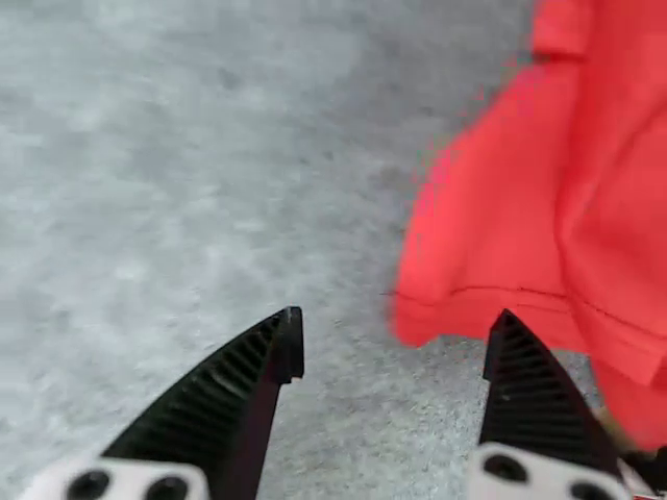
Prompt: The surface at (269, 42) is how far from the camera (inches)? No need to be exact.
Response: 6 inches

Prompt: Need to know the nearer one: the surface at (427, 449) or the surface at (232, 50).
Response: The surface at (232, 50)

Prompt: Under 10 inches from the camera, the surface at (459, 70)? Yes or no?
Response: Yes

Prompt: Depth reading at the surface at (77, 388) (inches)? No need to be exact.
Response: 8 inches

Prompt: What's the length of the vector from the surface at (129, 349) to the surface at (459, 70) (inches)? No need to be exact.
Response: 6 inches

